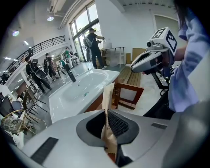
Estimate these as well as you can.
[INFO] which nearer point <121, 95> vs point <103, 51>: point <121, 95>
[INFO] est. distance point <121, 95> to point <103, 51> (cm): 237.7
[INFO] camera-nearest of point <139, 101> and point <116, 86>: point <116, 86>
